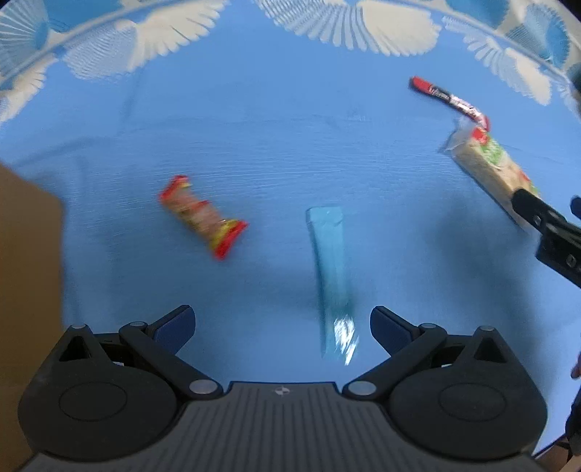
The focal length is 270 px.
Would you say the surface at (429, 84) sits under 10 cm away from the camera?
No
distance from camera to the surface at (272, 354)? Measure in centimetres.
16.6 cm
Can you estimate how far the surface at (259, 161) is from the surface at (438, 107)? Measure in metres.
0.193 m
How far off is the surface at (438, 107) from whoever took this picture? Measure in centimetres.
21.8 cm
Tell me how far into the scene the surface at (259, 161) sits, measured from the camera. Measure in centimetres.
19.7 cm
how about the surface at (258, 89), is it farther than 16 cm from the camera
Yes
